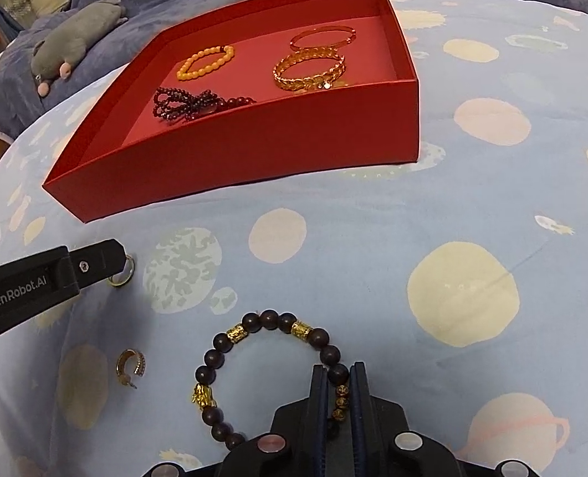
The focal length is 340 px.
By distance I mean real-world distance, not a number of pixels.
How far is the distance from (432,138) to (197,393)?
0.569ft

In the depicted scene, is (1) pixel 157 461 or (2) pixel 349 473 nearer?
(2) pixel 349 473

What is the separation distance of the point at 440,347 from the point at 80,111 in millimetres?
527

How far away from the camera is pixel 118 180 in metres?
0.191

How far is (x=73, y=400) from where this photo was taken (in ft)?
0.489

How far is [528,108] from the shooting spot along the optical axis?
173 mm

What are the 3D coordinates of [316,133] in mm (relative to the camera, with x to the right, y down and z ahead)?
(10, -50, 158)

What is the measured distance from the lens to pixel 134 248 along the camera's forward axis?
7.65 inches

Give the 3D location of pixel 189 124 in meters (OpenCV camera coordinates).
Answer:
(-0.051, -0.056, 0.155)

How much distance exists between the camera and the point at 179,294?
0.536 feet

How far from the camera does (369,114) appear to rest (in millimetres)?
145

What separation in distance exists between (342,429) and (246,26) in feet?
1.224

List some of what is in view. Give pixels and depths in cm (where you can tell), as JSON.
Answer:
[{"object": "blue cloth", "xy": [503, 186], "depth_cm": 14.5}, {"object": "dark bead bracelet", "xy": [263, 363]}]

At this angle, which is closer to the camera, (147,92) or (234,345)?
(234,345)

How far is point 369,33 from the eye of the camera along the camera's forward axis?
272 millimetres

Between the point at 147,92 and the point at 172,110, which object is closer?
the point at 172,110

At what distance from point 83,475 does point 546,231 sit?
260 mm

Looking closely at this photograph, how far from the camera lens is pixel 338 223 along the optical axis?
0.159m
